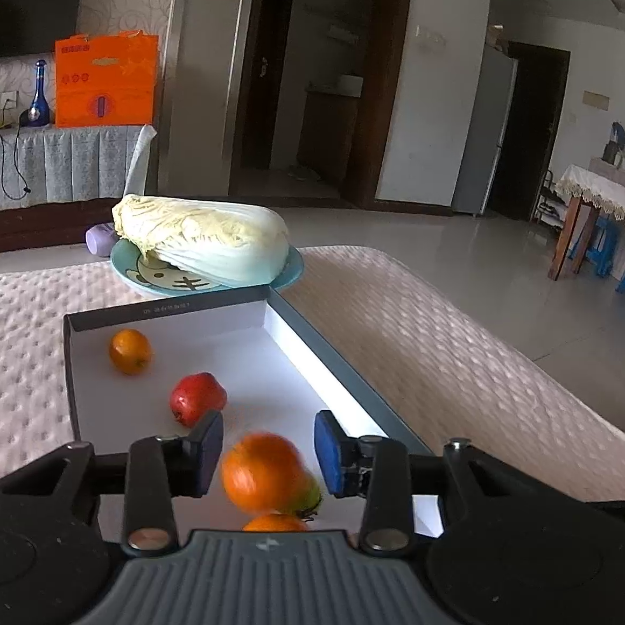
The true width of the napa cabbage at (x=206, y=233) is 75 millimeters.
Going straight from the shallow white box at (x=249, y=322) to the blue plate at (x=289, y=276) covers 77 millimeters.
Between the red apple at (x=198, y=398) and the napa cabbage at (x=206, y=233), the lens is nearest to the red apple.
